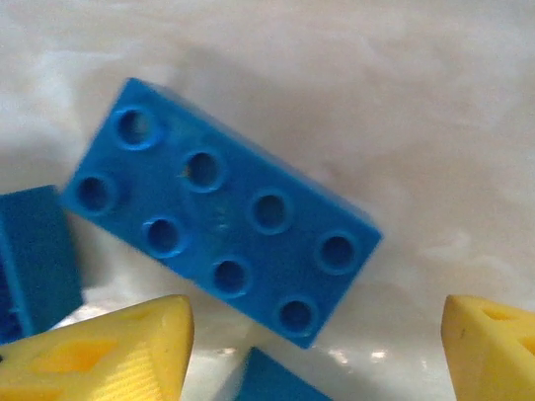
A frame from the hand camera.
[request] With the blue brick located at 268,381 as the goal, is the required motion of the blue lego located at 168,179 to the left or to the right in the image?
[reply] right
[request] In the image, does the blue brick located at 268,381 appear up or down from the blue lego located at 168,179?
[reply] down
